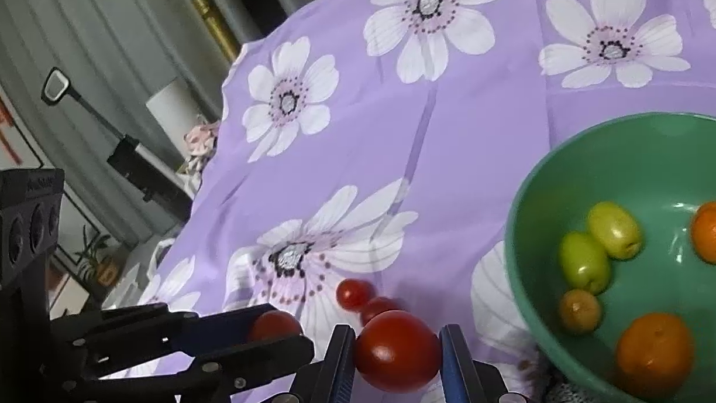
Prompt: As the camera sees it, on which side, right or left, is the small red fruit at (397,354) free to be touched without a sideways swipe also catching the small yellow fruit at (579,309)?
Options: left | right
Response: left

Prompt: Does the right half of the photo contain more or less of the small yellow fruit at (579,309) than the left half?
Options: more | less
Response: more

